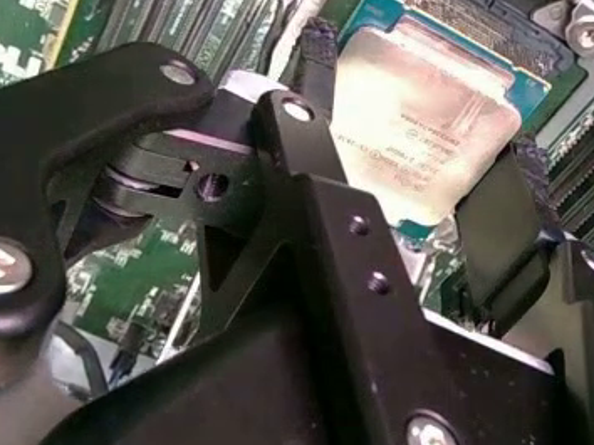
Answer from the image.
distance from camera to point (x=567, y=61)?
Its depth is about 15.4 cm.
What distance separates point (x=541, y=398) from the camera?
Depth: 8.6 cm.
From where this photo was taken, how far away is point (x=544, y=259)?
The depth is 12.1 cm.
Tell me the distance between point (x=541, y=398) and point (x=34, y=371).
~6.0 cm
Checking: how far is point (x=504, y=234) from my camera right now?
13.5 cm.
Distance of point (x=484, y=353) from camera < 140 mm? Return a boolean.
True
